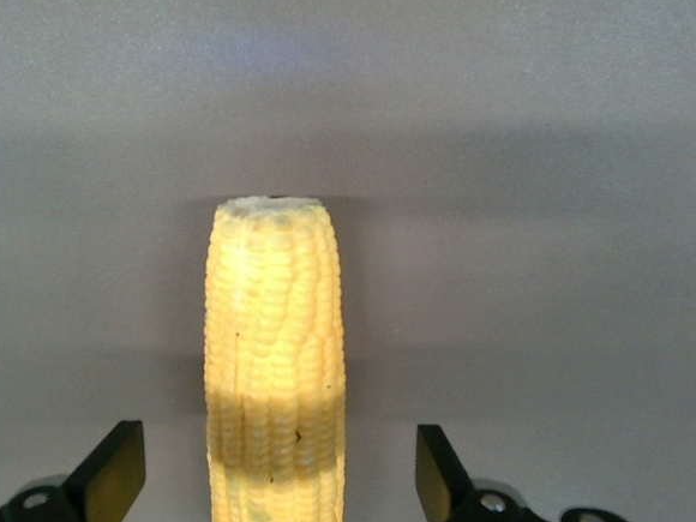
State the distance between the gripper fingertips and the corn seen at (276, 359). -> Distance is 1.7 inches.
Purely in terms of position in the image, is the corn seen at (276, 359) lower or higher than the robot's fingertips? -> In the image, the corn seen at (276, 359) appears higher than the robot's fingertips.
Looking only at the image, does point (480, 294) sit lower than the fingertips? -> No.
